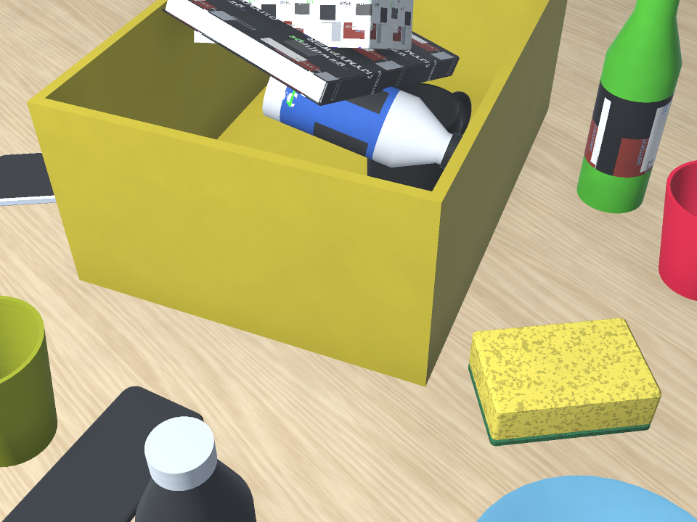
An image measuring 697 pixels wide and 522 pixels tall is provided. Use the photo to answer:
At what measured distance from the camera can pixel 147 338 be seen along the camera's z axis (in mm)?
661

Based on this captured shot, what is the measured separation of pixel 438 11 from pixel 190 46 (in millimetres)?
259

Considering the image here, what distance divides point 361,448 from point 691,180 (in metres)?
0.345

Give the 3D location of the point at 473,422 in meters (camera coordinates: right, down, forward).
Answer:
(0.087, 0.113, 0.602)

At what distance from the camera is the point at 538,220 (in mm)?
764

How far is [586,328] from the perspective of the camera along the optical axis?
61.4cm

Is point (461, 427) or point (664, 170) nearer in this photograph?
point (461, 427)

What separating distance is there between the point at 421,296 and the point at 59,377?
27.5 centimetres

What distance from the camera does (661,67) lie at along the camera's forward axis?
67.6 cm

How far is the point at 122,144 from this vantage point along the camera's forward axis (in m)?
0.586

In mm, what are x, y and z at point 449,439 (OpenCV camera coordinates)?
(69, 123, 591)

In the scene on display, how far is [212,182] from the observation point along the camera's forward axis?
575mm

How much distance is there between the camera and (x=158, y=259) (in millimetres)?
651

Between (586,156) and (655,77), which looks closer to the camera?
(655,77)

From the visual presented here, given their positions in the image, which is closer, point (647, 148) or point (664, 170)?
point (647, 148)

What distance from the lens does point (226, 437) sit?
59.3 centimetres

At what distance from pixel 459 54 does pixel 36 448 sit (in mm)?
562

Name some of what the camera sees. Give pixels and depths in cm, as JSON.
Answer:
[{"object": "sponge", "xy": [561, 381], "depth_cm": 57.8}, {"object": "book", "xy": [308, 55], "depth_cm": 62.1}]
